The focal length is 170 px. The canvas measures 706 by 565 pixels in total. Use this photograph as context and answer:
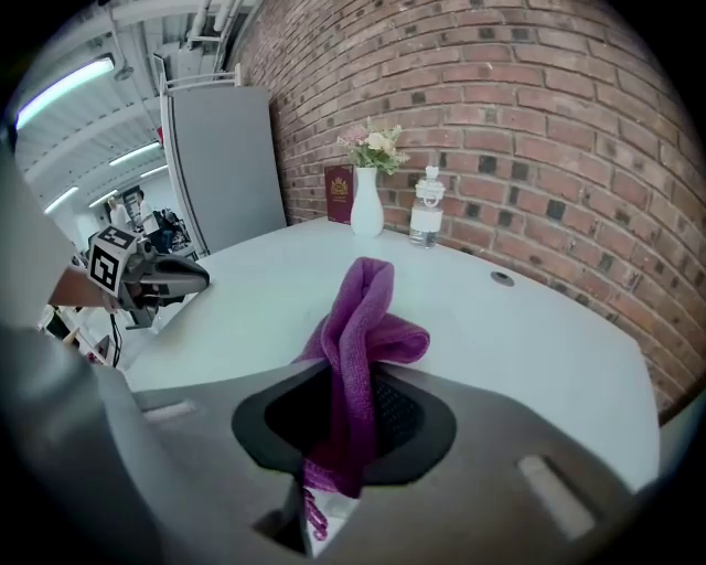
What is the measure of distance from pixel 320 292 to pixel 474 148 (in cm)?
48.3

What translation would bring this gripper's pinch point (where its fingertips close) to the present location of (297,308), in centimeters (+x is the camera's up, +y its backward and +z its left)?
(0.1, -15.9, 7.8)

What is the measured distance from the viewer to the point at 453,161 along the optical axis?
1.080 ft

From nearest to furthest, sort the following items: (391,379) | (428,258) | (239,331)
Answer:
(391,379)
(239,331)
(428,258)

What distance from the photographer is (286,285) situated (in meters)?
0.321

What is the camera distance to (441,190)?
13.23 inches

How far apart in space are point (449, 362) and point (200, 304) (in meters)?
0.452

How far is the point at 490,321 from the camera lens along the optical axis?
0.212 metres

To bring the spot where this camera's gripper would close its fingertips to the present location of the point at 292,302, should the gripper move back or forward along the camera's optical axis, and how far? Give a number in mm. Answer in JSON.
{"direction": "forward", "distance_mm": 171}

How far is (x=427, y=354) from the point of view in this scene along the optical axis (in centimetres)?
18.5

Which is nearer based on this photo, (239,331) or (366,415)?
(366,415)

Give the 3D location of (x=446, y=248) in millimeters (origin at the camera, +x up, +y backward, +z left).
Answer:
(79, -426, -274)

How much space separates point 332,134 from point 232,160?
53.2 cm

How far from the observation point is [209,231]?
0.690 meters

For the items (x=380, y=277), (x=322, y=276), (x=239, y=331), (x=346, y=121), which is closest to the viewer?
(x=380, y=277)

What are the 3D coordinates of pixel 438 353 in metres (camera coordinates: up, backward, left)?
(-0.097, -0.184, -0.113)

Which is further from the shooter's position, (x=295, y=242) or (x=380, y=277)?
(x=295, y=242)

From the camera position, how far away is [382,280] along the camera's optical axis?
0.120m

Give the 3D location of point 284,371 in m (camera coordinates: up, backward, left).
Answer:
(-0.051, -0.080, 0.035)

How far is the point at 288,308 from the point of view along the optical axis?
26.7 cm

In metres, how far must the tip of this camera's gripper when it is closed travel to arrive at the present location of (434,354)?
0.145

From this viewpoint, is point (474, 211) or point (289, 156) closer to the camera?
point (474, 211)

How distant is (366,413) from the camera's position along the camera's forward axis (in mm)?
76

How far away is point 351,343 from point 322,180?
786mm

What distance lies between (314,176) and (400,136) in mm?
466

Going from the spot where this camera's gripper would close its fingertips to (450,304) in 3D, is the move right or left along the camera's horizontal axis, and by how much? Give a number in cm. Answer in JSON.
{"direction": "right", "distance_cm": 17.9}

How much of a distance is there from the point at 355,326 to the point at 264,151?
1060 millimetres
